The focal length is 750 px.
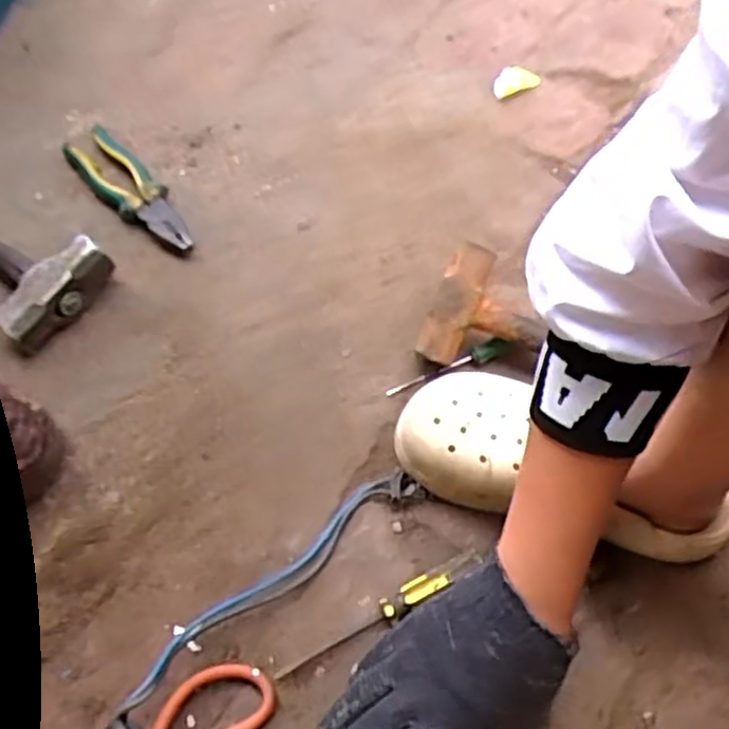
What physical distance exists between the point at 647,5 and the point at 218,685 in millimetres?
850

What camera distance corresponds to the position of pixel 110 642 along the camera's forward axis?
551 millimetres

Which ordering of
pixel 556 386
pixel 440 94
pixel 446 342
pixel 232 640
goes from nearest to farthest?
pixel 556 386 → pixel 232 640 → pixel 446 342 → pixel 440 94

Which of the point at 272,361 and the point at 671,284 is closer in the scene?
the point at 671,284

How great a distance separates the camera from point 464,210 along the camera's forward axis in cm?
72.8

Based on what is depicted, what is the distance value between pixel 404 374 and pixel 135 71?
1.661 ft

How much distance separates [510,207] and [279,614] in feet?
1.412

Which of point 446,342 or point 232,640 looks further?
point 446,342

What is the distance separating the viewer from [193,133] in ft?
2.578

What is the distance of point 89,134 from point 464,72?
407mm

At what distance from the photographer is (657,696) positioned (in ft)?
1.736

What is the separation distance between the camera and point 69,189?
766 millimetres

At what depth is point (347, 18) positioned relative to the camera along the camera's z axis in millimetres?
864

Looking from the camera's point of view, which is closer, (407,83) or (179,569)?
(179,569)

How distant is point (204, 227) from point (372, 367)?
22.7cm

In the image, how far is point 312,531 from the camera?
0.583m

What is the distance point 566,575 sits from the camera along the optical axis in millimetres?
411

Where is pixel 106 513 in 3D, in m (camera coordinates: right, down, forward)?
(-0.205, 0.119, 0.595)

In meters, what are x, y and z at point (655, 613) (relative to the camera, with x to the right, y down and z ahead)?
(0.216, 0.185, 0.556)

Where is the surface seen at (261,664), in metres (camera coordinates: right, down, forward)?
(-0.074, 0.216, 0.539)

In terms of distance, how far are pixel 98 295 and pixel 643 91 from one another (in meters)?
0.601

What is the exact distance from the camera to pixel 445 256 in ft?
2.301

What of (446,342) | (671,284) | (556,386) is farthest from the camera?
(446,342)
